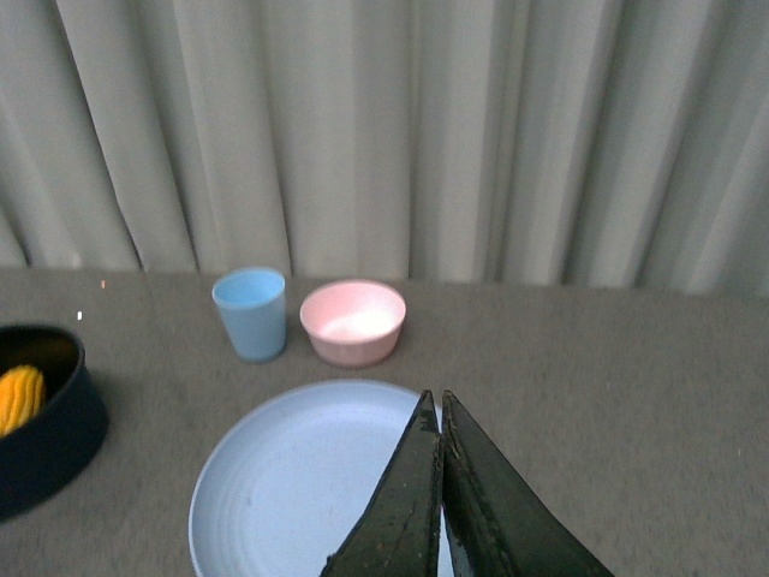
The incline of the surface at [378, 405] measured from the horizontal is 44°.
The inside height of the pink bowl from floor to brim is 1.7 inches.
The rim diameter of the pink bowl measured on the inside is 4.5 inches.
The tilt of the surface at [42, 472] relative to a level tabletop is 84°.
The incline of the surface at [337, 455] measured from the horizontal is 1°.
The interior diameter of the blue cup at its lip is 2.8 inches.
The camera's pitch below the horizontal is 31°.
